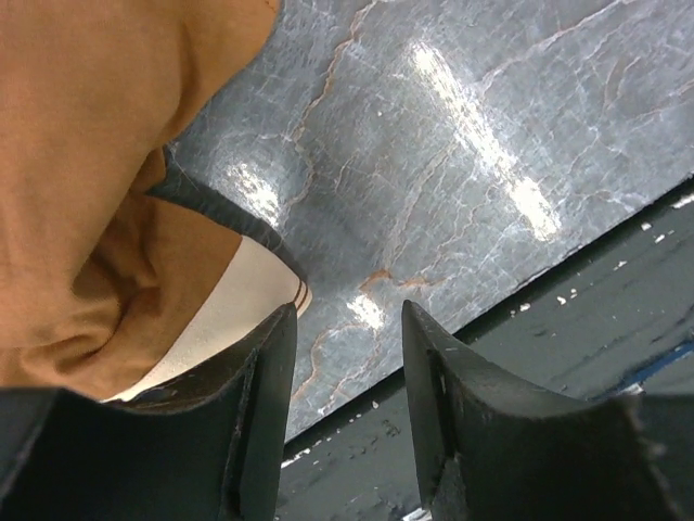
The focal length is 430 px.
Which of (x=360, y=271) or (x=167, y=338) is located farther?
(x=360, y=271)

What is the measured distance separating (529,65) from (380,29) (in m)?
0.051

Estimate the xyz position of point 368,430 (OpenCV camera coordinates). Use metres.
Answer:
(0.007, 0.076, 0.193)

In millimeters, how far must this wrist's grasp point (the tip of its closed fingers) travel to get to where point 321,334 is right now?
31

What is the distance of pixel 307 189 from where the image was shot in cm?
15.4

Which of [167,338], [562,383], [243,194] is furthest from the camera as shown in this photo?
[562,383]

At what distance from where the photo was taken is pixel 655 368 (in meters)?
0.180

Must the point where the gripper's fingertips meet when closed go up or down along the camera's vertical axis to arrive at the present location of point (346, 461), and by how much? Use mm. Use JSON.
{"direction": "down", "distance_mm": 75}

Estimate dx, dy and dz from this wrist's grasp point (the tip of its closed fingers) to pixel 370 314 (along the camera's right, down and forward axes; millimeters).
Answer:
(9, 2, 23)

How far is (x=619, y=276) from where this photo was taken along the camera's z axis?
0.167 meters

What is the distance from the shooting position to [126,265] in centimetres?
13.3

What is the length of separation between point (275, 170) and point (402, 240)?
5.3cm

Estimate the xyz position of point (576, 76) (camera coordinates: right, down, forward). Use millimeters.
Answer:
(75, -62, 141)

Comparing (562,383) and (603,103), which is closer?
(603,103)

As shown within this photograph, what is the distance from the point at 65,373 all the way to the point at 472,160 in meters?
0.147

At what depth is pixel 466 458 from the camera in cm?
6.5

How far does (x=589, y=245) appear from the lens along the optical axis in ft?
0.538

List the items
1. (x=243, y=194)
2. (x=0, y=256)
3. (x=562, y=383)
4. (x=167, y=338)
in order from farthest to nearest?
1. (x=562, y=383)
2. (x=243, y=194)
3. (x=167, y=338)
4. (x=0, y=256)

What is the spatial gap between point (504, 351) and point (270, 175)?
0.119 metres

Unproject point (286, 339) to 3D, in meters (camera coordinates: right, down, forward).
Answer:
(-0.020, 0.023, 0.129)

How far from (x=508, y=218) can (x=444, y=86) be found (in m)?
0.053

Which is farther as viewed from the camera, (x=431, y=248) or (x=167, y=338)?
(x=431, y=248)

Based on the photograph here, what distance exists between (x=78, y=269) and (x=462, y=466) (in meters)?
0.109

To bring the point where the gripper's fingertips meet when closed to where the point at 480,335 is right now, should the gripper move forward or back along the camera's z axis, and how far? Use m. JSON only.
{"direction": "forward", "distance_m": 0.027}

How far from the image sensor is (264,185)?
0.153 m

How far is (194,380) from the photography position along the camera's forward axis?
8.3 centimetres

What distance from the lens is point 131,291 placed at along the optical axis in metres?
0.134
